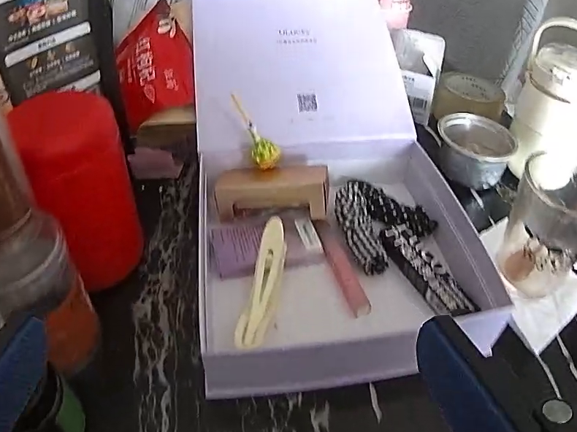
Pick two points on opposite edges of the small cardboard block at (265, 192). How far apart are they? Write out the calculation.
Real size ≈ 10.0 cm
Edge pixels: (214, 192), (328, 192)
Apparent size = 328 - 214 = 114 px
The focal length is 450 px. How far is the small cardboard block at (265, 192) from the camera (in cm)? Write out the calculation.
Depth = focal length * real size / apparent size = 450 * 10.0 / 114 = 39.5 cm
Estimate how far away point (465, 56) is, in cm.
71.9
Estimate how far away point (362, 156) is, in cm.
43.7
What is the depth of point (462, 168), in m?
0.427
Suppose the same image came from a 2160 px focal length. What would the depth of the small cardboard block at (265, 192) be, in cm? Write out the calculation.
Depth = focal length * real size / apparent size = 2160 * 10.0 / 114 = 189.5 cm
